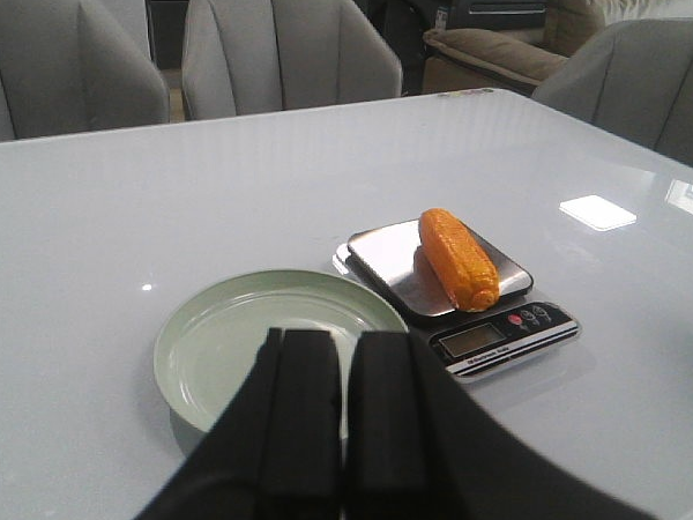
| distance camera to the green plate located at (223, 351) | 0.46 metres |
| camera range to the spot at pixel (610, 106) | 1.09 metres |
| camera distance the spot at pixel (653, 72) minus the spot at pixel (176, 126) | 0.19 metres |
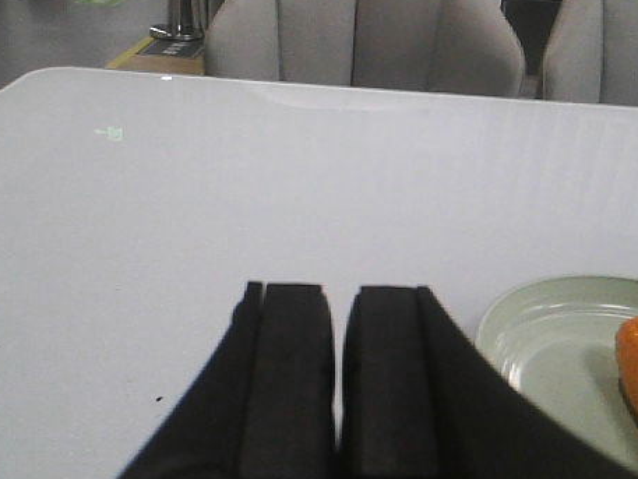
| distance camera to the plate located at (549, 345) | 0.40 metres |
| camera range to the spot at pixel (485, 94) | 1.03 metres |
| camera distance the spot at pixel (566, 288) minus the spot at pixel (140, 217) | -0.11 metres |
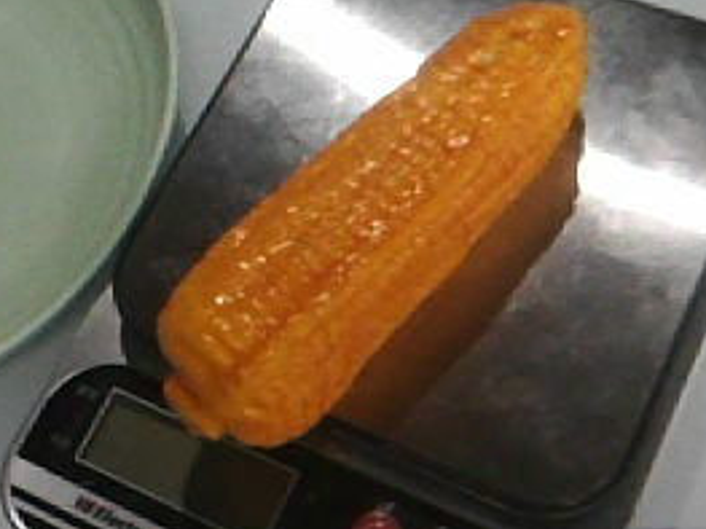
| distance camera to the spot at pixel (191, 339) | 0.28 metres |
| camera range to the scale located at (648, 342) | 0.32 metres |
